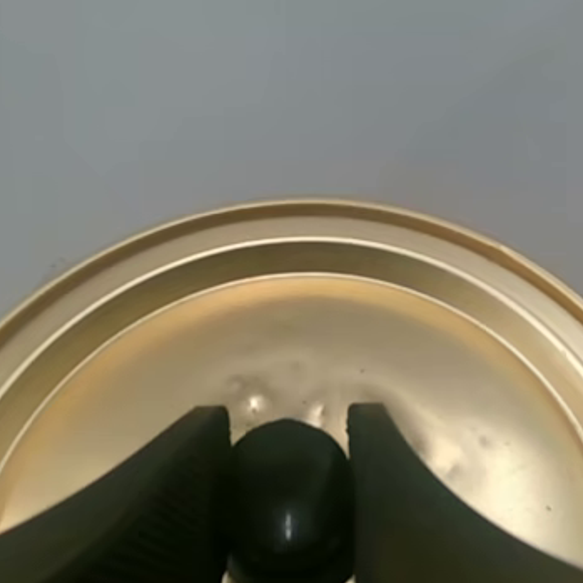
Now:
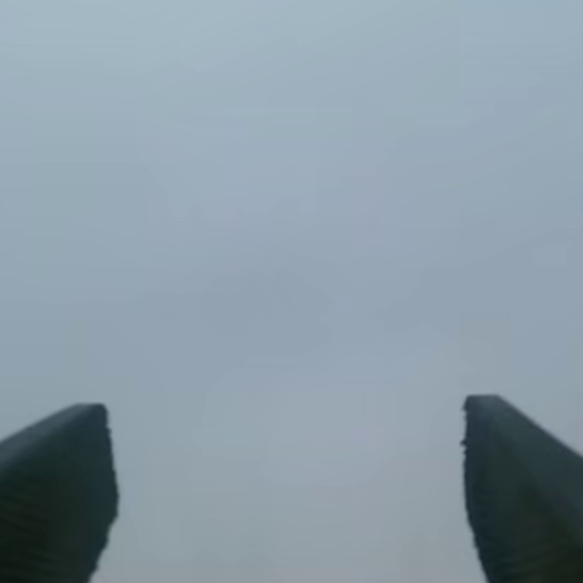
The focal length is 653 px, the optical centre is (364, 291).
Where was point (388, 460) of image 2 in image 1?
out of view
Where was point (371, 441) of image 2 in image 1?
out of view
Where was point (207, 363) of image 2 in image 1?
out of view
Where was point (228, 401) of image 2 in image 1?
out of view
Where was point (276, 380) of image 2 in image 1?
out of view
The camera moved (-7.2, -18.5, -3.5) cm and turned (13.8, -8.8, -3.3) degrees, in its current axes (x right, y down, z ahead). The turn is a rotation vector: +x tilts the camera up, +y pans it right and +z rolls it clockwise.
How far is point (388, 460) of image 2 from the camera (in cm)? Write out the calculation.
In image 1: out of view, so can't triangulate
Depth ≈ 29.7 cm
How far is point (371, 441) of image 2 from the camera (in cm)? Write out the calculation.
In image 1: out of view, so can't triangulate
Depth ≈ 29.1 cm
